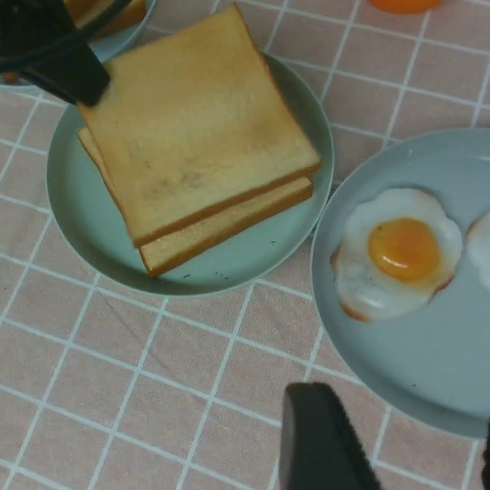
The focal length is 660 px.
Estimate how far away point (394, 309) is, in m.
0.39
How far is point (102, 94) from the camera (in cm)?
41.3
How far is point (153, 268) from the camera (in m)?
0.41
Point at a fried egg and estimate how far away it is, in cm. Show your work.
Location: (399, 249)
Endpoints: (335, 284), (453, 222)
Apparent span = sqrt((453 - 335)^2 + (284 - 222)^2) = 133 px
Real span: about 8.1 cm
Distance = focal length * real span / apparent span = 660 * 8.1 / 133 = 40.2 cm
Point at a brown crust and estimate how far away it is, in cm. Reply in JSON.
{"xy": [299, 197], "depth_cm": 41.3}
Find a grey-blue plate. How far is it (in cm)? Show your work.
Location: (432, 356)
Endpoints: (454, 130), (454, 433)
Apparent span = 433 - 130 = 303 px
Real span: about 18.3 cm
Distance = focal length * real span / apparent span = 660 * 18.3 / 303 = 39.9 cm
